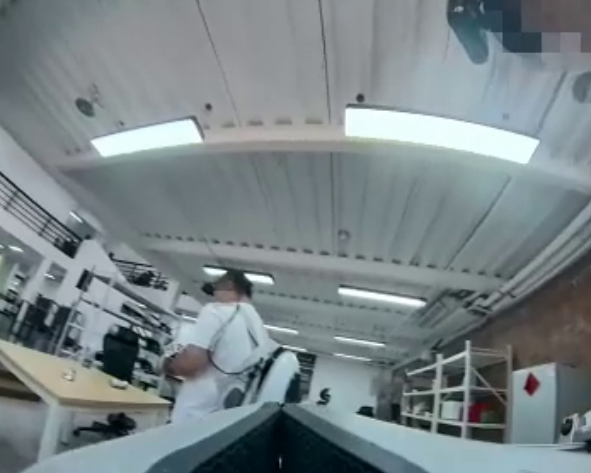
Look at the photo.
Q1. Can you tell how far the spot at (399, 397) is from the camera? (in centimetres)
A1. 373.9 cm

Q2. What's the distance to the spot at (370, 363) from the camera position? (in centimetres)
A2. 426.1 cm

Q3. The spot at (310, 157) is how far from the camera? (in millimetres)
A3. 2147 mm

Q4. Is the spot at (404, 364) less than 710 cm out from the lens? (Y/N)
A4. Y

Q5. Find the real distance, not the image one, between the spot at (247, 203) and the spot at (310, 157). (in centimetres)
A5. 97.1 cm

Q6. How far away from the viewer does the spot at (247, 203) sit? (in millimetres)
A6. 2805 mm

